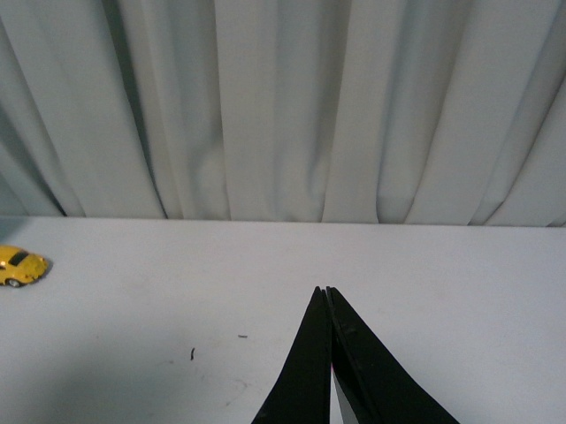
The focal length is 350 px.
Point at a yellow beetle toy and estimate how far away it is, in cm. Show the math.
Location: (21, 266)
Opposite edges: (24, 250), (24, 284)
Size in the image = 284 - 250 = 34 px
Real size ≈ 4.3 cm
Distance = focal length · real size / size in the image = 350 · 4.3 / 34 = 44.3 cm
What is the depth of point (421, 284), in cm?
45.1
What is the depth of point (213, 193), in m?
0.534
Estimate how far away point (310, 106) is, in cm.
43.2
